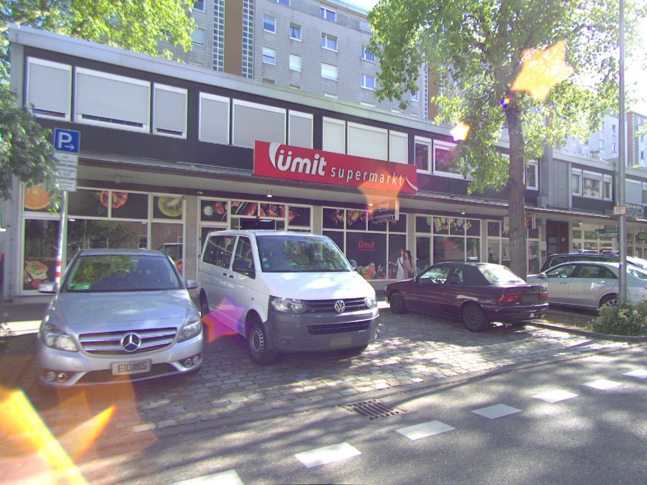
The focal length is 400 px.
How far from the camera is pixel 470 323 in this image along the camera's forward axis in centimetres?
845

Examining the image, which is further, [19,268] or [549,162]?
[549,162]

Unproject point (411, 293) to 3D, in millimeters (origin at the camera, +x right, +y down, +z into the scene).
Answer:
(2217, 1252, 10114)

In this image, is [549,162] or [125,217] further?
[549,162]

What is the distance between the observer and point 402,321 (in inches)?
367

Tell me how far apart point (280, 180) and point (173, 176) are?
3031 millimetres

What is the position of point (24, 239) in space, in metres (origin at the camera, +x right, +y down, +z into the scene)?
(-8.12, -0.06, 10.79)

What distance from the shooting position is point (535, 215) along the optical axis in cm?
2071

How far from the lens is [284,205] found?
14503 millimetres

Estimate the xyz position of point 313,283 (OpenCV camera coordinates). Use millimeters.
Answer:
(-148, 568, 5733)

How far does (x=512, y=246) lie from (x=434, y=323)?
3.64 m

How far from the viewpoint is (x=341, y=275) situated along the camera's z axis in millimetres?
6157

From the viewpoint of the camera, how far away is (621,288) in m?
8.77

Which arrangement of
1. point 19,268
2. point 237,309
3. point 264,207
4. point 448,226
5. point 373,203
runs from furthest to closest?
point 448,226 > point 373,203 > point 264,207 > point 19,268 > point 237,309

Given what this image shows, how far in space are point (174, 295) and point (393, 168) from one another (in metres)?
10.5

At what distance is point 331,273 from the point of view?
6.17 metres

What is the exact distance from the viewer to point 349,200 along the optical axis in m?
15.4

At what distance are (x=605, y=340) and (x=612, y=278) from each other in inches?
139

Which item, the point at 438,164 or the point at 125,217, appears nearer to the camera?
the point at 125,217

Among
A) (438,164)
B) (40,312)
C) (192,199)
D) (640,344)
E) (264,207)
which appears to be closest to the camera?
(640,344)

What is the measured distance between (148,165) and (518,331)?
11.0 m

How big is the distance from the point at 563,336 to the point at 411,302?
3.29m

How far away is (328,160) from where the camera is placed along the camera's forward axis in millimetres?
12980
